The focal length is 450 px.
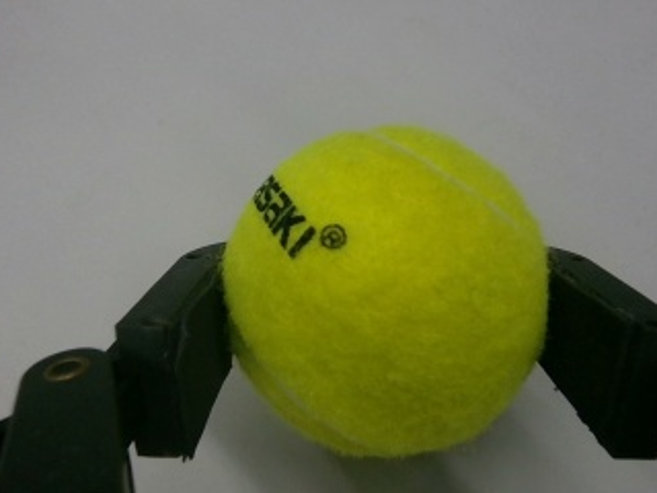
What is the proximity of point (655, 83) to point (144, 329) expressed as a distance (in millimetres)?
191

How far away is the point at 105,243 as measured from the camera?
0.138m

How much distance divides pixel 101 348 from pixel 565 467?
0.411ft

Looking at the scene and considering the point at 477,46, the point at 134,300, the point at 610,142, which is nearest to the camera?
the point at 134,300

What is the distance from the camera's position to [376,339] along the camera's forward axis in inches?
2.16

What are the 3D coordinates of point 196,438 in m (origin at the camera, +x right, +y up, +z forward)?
(-0.021, -0.031, 0.073)

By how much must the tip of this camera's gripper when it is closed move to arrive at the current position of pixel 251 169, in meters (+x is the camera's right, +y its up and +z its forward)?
(-0.038, 0.032, 0.037)

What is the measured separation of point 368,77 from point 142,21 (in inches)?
3.77

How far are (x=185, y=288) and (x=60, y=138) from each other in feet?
0.376

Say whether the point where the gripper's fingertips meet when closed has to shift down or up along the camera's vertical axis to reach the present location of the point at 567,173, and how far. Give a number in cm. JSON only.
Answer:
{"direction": "up", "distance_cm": 3.1}

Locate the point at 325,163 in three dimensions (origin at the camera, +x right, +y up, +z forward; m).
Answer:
(0.000, 0.012, 0.062)

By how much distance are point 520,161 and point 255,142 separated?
9.0cm

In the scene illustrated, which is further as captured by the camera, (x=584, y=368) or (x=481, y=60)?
(x=481, y=60)

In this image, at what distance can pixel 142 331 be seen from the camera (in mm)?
65

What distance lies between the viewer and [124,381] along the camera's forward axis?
2.64 inches

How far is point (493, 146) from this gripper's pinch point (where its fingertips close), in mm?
71

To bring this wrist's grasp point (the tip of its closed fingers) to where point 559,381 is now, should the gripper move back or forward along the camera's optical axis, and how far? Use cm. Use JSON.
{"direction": "back", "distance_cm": 2.9}

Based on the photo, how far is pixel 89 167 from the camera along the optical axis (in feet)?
0.496

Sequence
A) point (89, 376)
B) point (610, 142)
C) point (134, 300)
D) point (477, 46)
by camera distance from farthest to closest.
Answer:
1. point (477, 46)
2. point (610, 142)
3. point (134, 300)
4. point (89, 376)

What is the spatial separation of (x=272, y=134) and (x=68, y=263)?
0.248ft

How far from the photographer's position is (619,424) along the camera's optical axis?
69mm

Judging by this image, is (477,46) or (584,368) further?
(477,46)

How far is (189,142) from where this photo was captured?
15.5 centimetres

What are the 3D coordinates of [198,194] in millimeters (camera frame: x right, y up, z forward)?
(-42, 17, 145)

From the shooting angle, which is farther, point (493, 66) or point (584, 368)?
point (493, 66)

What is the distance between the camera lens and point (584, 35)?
0.173 meters

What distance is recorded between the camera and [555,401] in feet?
0.377
